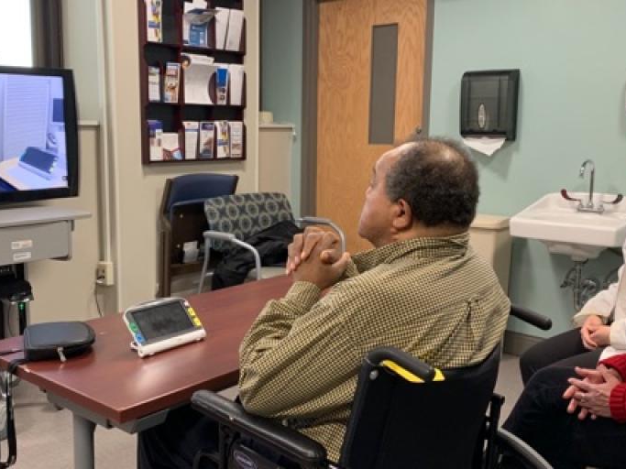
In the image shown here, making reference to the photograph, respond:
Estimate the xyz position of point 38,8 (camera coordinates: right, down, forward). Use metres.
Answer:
(-1.41, -1.16, 3.53)

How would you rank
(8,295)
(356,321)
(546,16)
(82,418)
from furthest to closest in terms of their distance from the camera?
(546,16) > (8,295) > (82,418) > (356,321)

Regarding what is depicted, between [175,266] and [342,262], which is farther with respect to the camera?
[175,266]

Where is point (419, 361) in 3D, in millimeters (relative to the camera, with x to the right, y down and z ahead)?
(165, 198, 1103)

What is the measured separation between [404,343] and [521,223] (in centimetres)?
223

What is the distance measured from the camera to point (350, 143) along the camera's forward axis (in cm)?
447

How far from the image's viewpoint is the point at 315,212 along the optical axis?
470cm

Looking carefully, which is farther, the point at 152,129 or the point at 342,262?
the point at 152,129

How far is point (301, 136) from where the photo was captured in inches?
182

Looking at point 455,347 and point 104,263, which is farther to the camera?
point 104,263

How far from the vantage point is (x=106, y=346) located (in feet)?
5.18

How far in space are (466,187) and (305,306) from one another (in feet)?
1.24

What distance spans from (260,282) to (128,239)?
1.60m

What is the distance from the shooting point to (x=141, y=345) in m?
1.52

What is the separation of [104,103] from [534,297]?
243cm

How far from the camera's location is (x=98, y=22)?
11.1 ft

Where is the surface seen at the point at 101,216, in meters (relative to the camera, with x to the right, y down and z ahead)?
(-1.10, -0.09, 3.57)

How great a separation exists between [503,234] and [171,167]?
5.92ft

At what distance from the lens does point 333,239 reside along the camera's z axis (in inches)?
54.2

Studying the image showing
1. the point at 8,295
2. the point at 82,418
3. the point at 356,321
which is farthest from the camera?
the point at 8,295

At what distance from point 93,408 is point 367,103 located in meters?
3.33

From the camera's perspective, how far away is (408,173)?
134cm

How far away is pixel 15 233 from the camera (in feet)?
8.70
